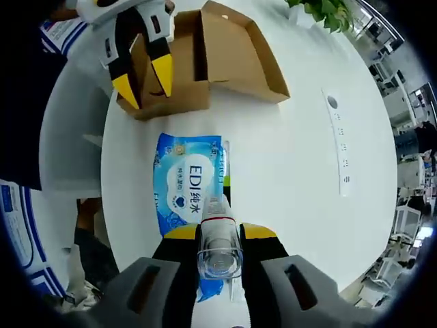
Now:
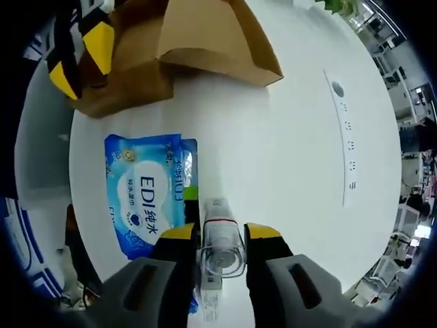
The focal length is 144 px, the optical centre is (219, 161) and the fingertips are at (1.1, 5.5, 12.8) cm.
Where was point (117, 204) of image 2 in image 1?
[164, 190]
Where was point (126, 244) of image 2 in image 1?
[166, 225]
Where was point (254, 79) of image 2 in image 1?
[268, 98]
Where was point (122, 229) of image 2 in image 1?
[164, 212]
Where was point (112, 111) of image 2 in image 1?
[159, 115]
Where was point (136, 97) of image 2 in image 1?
[183, 106]
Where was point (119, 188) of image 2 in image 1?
[168, 176]
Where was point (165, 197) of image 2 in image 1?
[209, 181]
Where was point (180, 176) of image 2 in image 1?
[223, 165]
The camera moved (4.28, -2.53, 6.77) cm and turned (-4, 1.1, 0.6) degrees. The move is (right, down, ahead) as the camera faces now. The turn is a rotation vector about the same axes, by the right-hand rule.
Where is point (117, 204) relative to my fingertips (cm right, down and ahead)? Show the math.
Match in image 1: (164, 190)
Lens distortion: too large to triangulate
Estimated depth ≈ 15.1 cm
Right of the camera ≈ -13.5 cm
Down from the camera ≈ 5.8 cm
Offset = (right, down, depth) - fingertips = (-13.5, 5.8, 15.1) - (1.1, 5.5, 12.8) = (-14.6, 0.3, 2.3) cm
If I closed now, would that point be between the fingertips? no
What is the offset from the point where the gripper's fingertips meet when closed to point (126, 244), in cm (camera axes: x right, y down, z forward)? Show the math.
Match in image 1: (166, 225)
Lens distortion: too large to triangulate
Estimated depth ≈ 15.1 cm
Right of the camera ≈ -13.4 cm
Down from the camera ≈ 12.0 cm
Offset = (right, down, depth) - fingertips = (-13.4, 12.0, 15.1) - (1.1, 5.5, 12.8) = (-14.5, 6.5, 2.3) cm
If I closed now, would that point be between the fingertips? no
